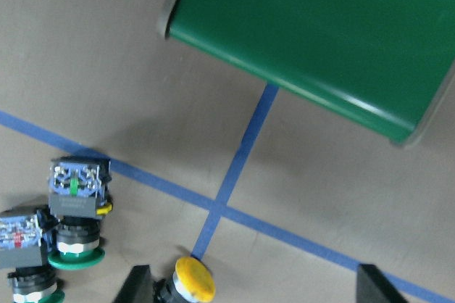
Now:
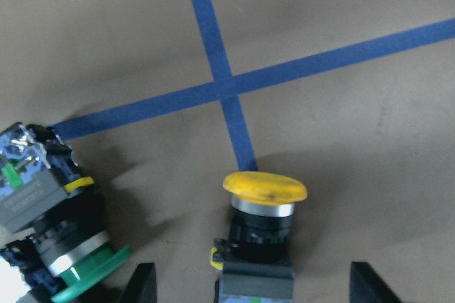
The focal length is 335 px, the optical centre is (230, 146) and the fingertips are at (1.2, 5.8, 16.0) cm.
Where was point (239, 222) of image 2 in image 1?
[169, 289]
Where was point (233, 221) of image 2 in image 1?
[166, 285]
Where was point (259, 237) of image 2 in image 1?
out of view
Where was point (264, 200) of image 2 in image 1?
[188, 293]
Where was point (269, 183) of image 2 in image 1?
[197, 283]
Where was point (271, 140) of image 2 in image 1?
[219, 251]
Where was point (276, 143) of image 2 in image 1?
[221, 254]
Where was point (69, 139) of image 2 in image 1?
[114, 171]
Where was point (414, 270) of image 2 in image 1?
out of view
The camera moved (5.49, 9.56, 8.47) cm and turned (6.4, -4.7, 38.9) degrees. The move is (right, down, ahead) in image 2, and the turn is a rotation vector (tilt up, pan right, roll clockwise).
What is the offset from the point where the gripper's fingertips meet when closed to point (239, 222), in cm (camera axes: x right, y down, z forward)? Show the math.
Same point in image 1: (169, 289)
Lens distortion: small
With the camera's turn undone = (169, 289) rotated by (-6.4, 4.7, -38.9) degrees = (314, 331)
Disparity in y = 331 − 222 = 109 px
Pixels from centre = 331 − 146 = 185 px
Depth = (focal length × move down − pixels from centre × move ahead) / disparity = (335 × 9.56 − 185 × 8.47) / 109 = (3202.6 − 1566.95) / 109 = 1635.65 / 109 = 15.0 cm
Right of the camera = (x − centre x) × depth / focal length = (239 − 230) × 15.0 / 335 = 0.4 cm
Down from the camera = (y − centre y) × depth / focal length = (222 − 146) × 15.0 / 335 = 3.4 cm
Offset = (right, down, depth) − fingertips = (0.4, 3.4, 15.0) − (1.2, 5.8, 16.0) = (-0.8, -2.4, -1.0) cm
Would the fingertips close on that exact spot? no
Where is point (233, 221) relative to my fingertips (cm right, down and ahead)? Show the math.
Same point in image 1: (166, 285)
Lens distortion: small
With the camera's turn undone = (166, 285) rotated by (-6.4, 4.7, -38.9) degrees = (309, 329)
Disparity in y = 329 − 221 = 108 px
Pixels from centre = 329 − 146 = 183 px
Depth = (focal length × move down − pixels from centre × move ahead) / disparity = (335 × 9.56 − 183 × 8.47) / 108 = (3202.6 − 1550.01) / 108 = 1652.59 / 108 = 15.3 cm
Right of the camera = (x − centre x) × depth / focal length = (233 − 230) × 15.3 / 335 = 0.1 cm
Down from the camera = (y − centre y) × depth / focal length = (221 − 146) × 15.3 / 335 = 3.4 cm
Offset = (right, down, depth) − fingertips = (0.1, 3.4, 15.3) − (1.2, 5.8, 16.0) = (-1.1, -2.4, -0.7) cm
Would the fingertips close on that exact spot? no
